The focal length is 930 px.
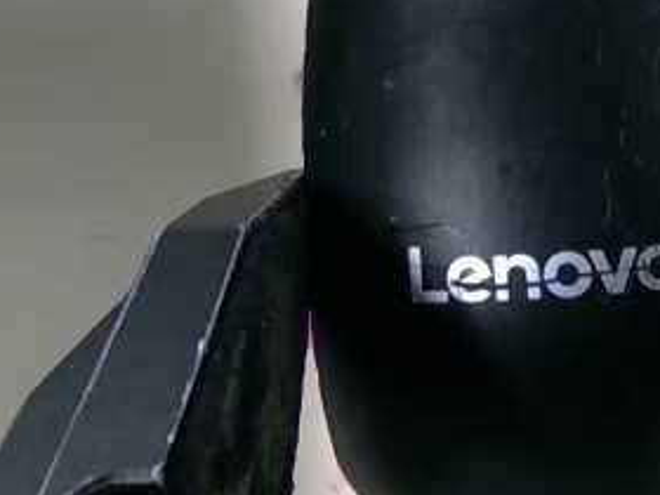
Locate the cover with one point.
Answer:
[545,119]

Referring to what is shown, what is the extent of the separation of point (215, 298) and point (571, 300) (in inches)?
1.29

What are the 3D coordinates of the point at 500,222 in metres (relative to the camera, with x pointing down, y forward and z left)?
(-0.002, 0.083, -0.016)

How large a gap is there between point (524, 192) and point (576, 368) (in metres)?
0.017

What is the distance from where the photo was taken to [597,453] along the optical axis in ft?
0.276

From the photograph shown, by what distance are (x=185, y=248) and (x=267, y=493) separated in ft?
0.071

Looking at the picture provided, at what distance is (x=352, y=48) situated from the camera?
94 mm

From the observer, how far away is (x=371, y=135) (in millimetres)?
91

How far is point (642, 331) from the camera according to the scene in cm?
8.2

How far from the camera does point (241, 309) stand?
2.83 inches

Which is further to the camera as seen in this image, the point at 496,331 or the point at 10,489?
the point at 496,331

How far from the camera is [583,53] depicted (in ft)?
0.275

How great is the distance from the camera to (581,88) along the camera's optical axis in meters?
0.083

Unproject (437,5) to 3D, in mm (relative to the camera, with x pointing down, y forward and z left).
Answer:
(-24, 89, -11)

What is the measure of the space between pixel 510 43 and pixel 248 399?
0.131 ft

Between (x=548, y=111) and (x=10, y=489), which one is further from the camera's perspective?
(x=548, y=111)

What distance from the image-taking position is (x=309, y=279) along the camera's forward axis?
0.096 metres
